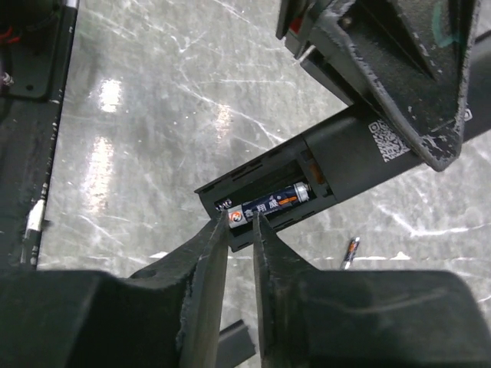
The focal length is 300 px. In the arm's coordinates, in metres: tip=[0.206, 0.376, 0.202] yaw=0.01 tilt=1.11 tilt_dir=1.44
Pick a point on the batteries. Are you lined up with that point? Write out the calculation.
Batteries: at (270, 205)
Going straight down, the gripper lands at: (240, 219)
Offset right in the picture ~ 0.011 m
Offset up in the picture ~ 0.006 m
Picture right, in the arm's axes = (cos(yaw), sin(yaw)) = (cos(0.01), sin(0.01)) = (1.000, 0.010)
Picture up, in the arm's axes = (-sin(yaw), cos(yaw)) = (-0.010, 1.000)
Move = offset right * picture right + offset up * picture up = 0.011 * (1.000, 0.010) + 0.006 * (-0.010, 1.000) = (0.011, 0.006) m
Target = tip + move = (0.206, 0.376) + (0.011, 0.006) = (0.217, 0.382) m
Length of the move = sqrt(0.011**2 + 0.006**2) = 0.013 m
Lined up (within 0.02 m)? 0.013 < 0.02, so yes
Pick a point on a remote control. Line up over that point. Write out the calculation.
Remote control: at (360, 149)
Going straight down, the gripper lands at: (240, 219)
Offset right in the picture ~ 0.045 m
Offset up in the picture ~ 0.030 m
Picture right, in the arm's axes = (cos(yaw), sin(yaw)) = (cos(0.01), sin(0.01)) = (1.000, 0.010)
Picture up, in the arm's axes = (-sin(yaw), cos(yaw)) = (-0.010, 1.000)
Move = offset right * picture right + offset up * picture up = 0.045 * (1.000, 0.010) + 0.030 * (-0.010, 1.000) = (0.045, 0.030) m
Target = tip + move = (0.206, 0.376) + (0.045, 0.030) = (0.251, 0.406) m
Length of the move = sqrt(0.045**2 + 0.030**2) = 0.054 m
Already lined up (within 0.02 m)? 0.054 >= 0.02, so no
